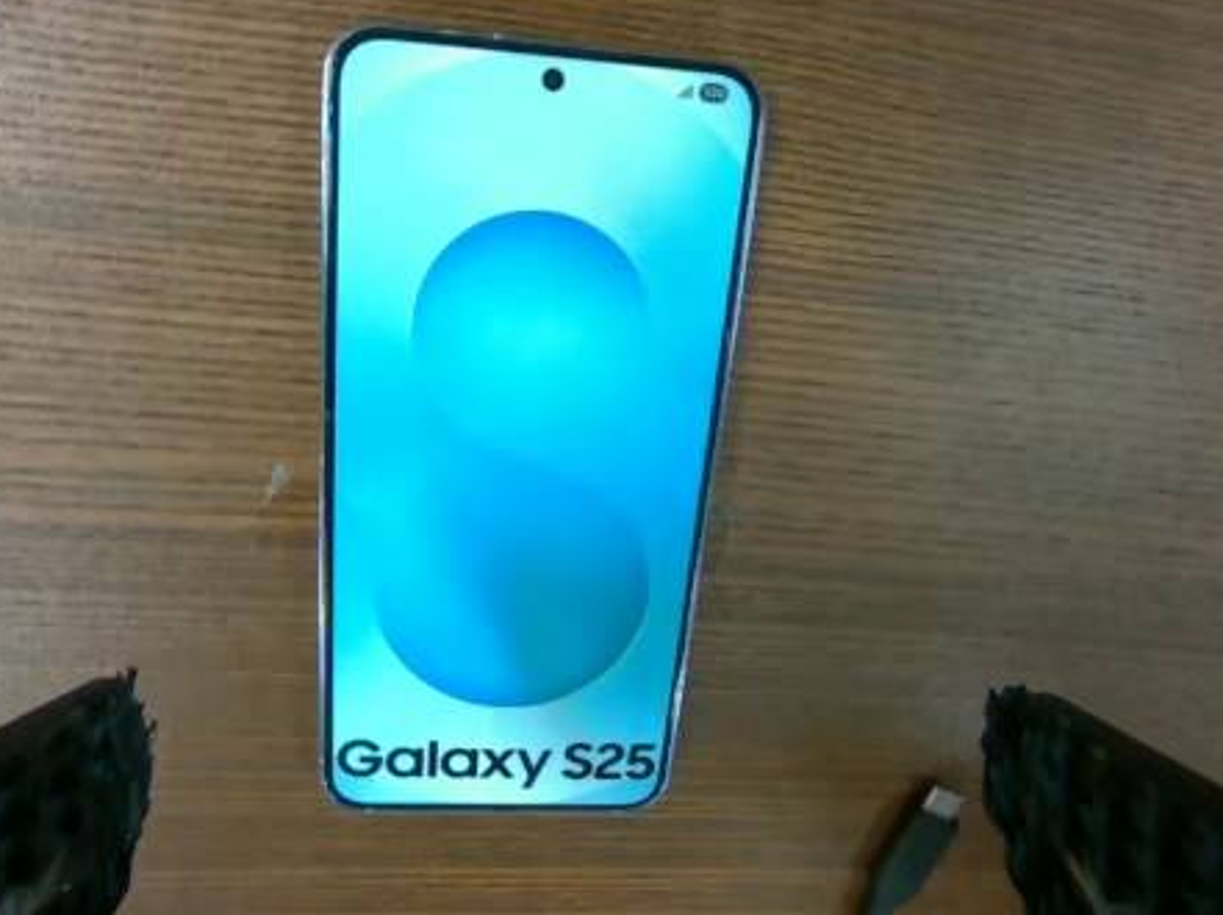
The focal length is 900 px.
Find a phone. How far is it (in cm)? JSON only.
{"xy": [542, 164], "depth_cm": 14.6}
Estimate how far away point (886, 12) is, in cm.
15.4
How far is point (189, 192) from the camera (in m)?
0.15
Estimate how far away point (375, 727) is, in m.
0.17
